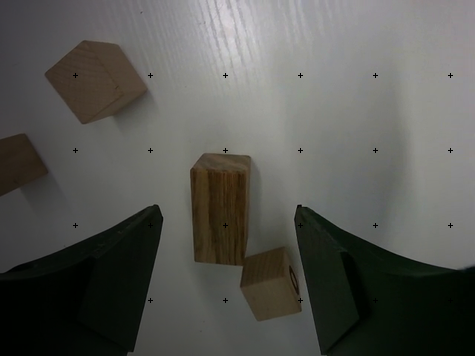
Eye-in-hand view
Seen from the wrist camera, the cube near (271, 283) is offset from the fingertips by 2.5 cm to the right.
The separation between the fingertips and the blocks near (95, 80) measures 9.2 cm.
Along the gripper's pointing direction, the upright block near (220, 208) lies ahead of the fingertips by 0.6 cm.
